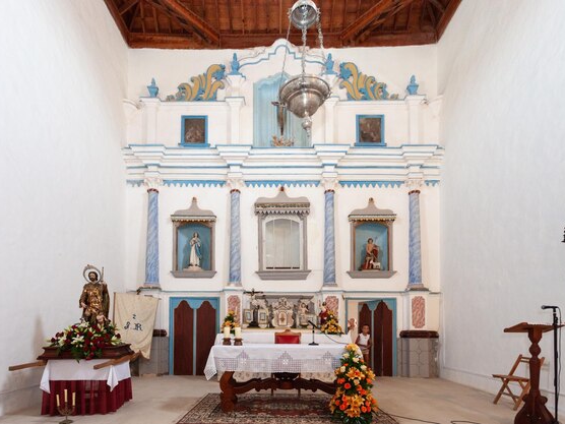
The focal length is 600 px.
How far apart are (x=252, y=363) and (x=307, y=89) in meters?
4.05

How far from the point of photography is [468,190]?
1192 centimetres

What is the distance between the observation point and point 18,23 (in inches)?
340

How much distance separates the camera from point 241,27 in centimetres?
1526

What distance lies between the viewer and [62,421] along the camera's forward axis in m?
7.68

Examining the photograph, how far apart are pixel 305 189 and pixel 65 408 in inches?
303

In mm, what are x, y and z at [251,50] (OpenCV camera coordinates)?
(-782, -4073, 15023)

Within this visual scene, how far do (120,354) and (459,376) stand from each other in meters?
7.04

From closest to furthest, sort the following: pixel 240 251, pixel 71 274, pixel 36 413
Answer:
1. pixel 36 413
2. pixel 71 274
3. pixel 240 251

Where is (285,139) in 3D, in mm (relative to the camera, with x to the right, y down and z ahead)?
(61, -1757, 14517)

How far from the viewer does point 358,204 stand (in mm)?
14077

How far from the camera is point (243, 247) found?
13.9 metres

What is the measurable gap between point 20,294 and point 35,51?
371cm

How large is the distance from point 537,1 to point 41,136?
7.92 m

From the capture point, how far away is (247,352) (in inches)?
326

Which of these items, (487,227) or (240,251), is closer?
(487,227)

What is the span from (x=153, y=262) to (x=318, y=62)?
20.6ft

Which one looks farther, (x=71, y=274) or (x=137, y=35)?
(x=137, y=35)

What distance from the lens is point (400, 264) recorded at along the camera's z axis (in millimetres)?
13831

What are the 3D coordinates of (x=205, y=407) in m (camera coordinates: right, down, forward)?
(-1.13, 2.88, 8.78)

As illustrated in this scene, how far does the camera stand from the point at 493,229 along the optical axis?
10.6 metres

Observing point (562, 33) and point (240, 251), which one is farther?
point (240, 251)

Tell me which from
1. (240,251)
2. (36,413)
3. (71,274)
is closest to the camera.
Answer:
(36,413)
